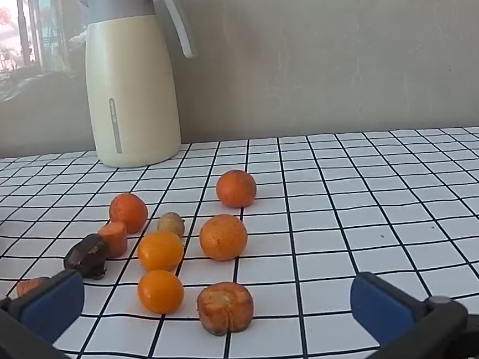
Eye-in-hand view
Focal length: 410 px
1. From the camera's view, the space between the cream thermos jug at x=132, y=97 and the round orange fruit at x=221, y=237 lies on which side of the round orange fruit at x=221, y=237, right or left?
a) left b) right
a)
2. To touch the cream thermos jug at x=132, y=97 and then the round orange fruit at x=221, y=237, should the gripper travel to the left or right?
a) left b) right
b)
